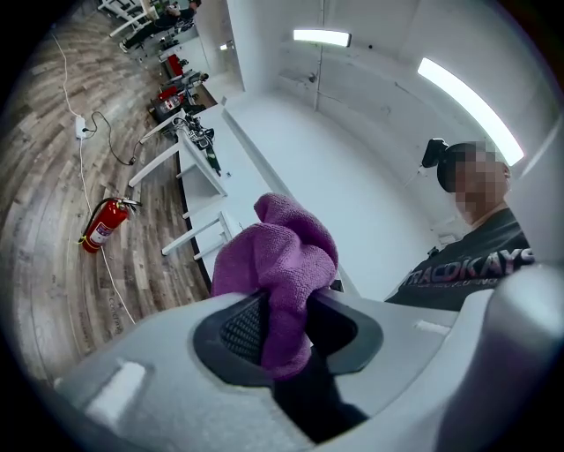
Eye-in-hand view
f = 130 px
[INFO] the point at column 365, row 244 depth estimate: 131cm.
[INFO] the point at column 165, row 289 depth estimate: 80cm.
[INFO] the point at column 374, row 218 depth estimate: 141cm.
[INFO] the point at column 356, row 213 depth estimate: 144cm.
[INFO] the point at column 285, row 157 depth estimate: 177cm.
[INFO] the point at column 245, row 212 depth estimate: 165cm.
